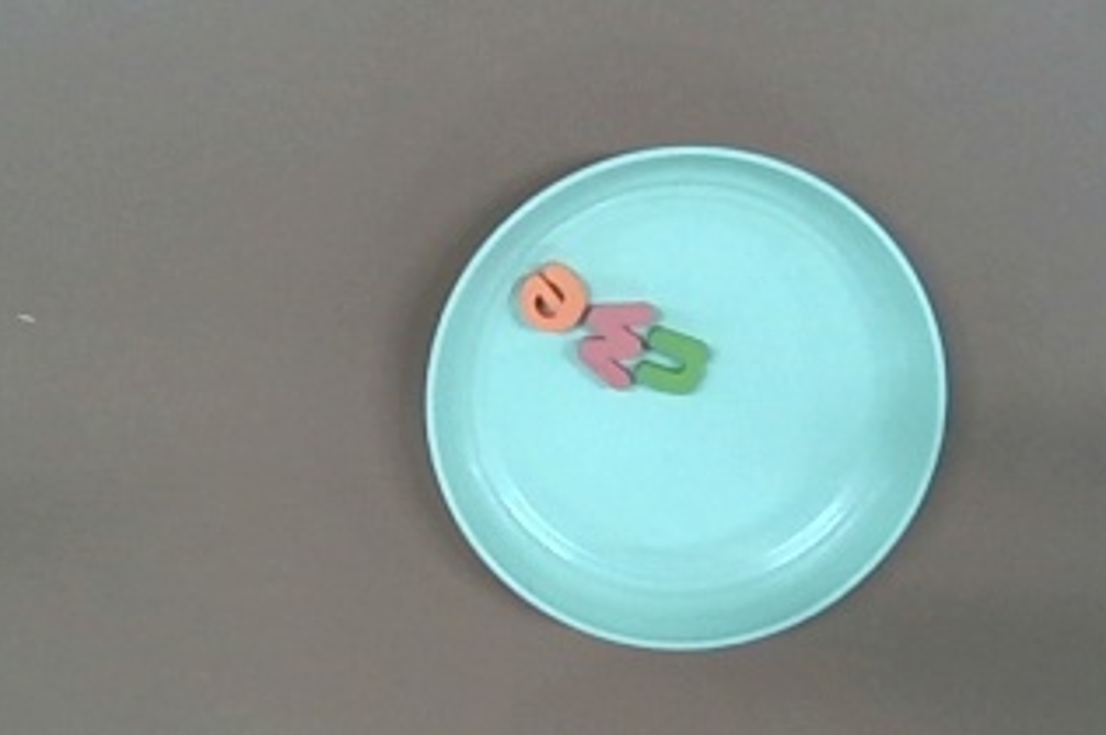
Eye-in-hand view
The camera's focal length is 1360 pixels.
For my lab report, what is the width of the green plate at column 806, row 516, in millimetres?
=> Probably around 198 mm.
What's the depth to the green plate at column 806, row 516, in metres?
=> Looks like 0.545 m.
